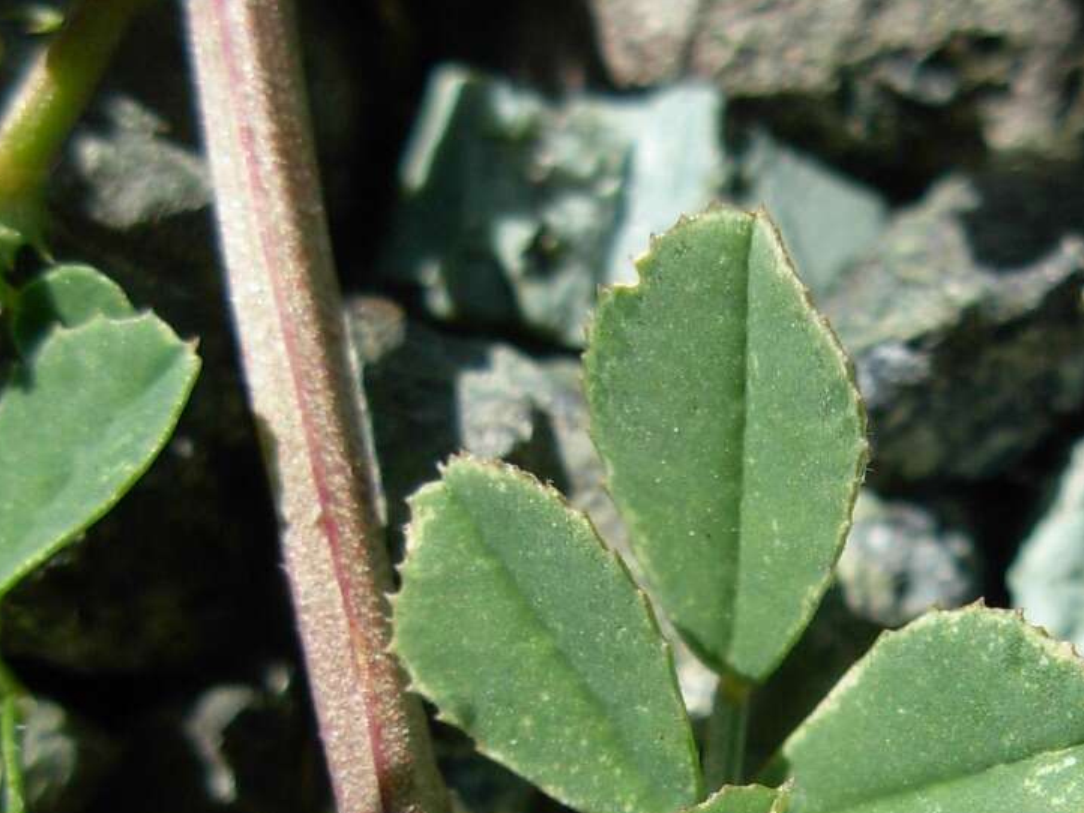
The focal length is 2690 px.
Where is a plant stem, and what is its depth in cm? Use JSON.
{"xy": [74, 65], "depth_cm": 9.6}
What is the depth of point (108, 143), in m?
0.11
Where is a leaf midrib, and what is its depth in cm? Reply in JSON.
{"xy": [940, 780], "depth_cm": 8.4}
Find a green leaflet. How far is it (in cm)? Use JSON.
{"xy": [728, 437], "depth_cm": 8.7}
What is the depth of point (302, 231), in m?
0.10
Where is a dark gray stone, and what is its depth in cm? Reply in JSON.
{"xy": [1011, 309], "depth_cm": 11.0}
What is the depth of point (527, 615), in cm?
8.6
